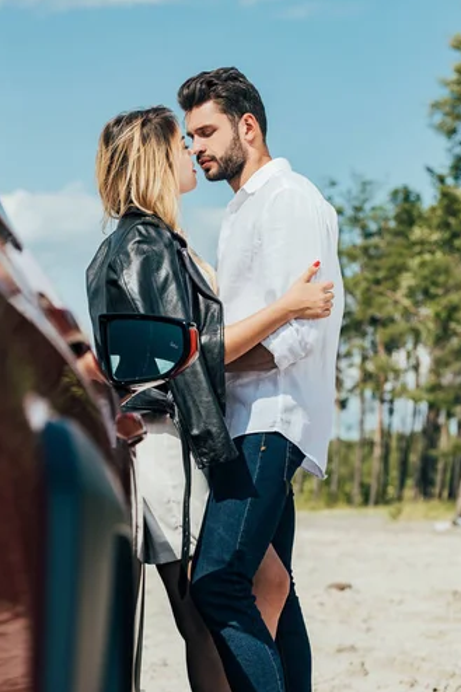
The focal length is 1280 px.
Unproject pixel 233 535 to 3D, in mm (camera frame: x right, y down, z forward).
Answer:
(7, 445, 3022)

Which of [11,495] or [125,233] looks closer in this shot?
[11,495]

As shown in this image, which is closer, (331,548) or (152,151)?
(152,151)

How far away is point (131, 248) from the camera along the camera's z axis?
3.00 metres

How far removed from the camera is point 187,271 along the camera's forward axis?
10.0ft

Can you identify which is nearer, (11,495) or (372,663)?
(11,495)

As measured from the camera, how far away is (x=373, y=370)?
4614 centimetres

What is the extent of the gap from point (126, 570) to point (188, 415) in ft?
3.34

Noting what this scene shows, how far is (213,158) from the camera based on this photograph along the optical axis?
3.38 metres

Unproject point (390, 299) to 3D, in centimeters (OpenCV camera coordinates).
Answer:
(528, -155, 4243)

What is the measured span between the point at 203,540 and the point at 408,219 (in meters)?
43.1

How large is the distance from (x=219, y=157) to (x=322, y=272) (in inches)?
16.5

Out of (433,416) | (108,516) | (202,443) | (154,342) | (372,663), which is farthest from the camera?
(433,416)

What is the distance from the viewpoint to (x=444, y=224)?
30649 mm

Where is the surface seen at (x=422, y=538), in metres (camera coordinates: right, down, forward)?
(2.73, 2.74, 18.36)

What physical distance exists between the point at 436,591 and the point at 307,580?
127 centimetres

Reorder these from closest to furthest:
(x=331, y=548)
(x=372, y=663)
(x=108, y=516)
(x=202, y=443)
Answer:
(x=108, y=516)
(x=202, y=443)
(x=372, y=663)
(x=331, y=548)

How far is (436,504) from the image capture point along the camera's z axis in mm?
38358

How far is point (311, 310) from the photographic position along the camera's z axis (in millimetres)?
3110

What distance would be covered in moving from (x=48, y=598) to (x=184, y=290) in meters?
1.53

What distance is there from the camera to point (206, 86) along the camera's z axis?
3357 mm

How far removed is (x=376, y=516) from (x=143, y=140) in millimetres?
30472

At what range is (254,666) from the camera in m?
3.05
